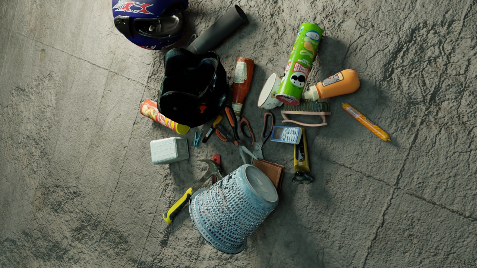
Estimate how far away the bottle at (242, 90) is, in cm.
112.4
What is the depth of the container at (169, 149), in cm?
125.4
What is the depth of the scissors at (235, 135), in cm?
111.1
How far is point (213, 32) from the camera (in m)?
1.154
